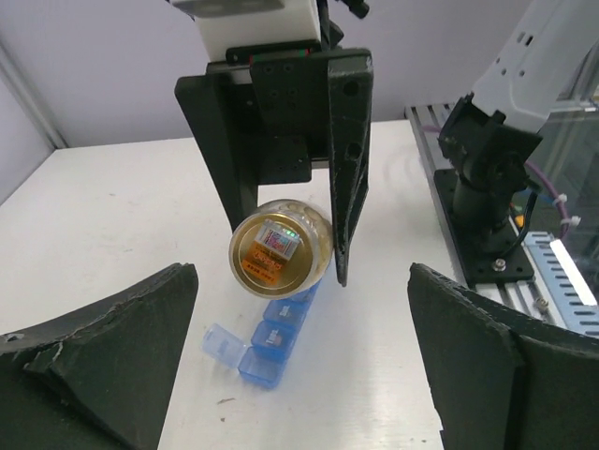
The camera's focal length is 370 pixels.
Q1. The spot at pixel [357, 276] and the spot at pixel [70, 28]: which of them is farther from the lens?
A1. spot at pixel [70, 28]

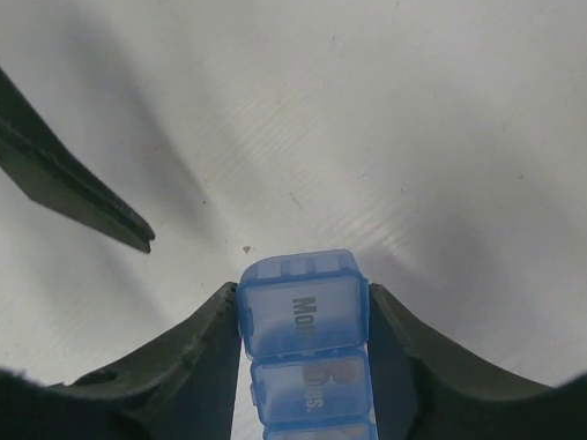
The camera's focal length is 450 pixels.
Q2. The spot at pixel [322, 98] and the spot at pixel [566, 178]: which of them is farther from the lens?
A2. spot at pixel [322, 98]

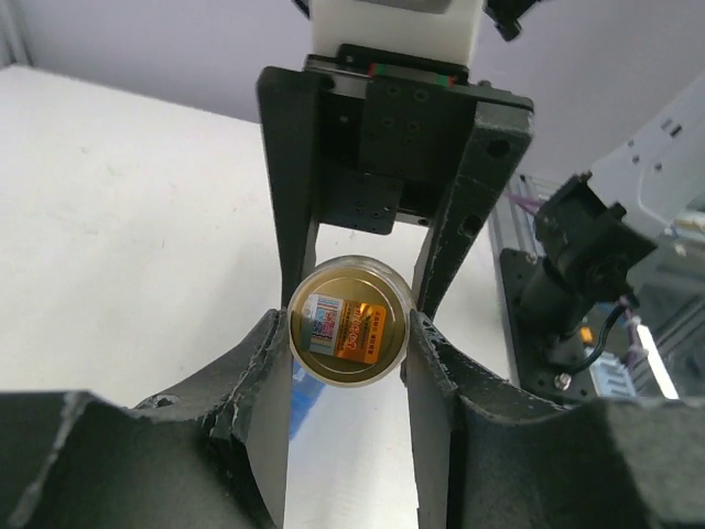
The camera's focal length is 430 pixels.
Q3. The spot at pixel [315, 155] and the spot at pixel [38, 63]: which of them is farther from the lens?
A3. spot at pixel [38, 63]

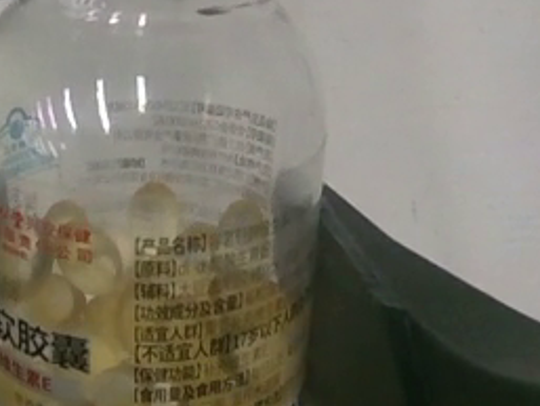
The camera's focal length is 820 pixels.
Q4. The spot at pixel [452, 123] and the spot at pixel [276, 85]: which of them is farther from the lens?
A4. spot at pixel [452, 123]

